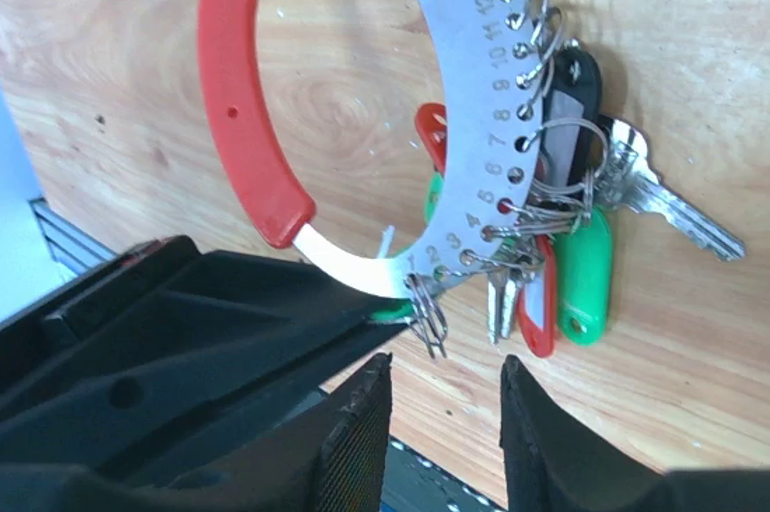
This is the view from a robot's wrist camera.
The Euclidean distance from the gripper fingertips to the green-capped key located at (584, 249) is 5.7 centimetres.
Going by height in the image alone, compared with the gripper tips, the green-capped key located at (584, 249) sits higher.
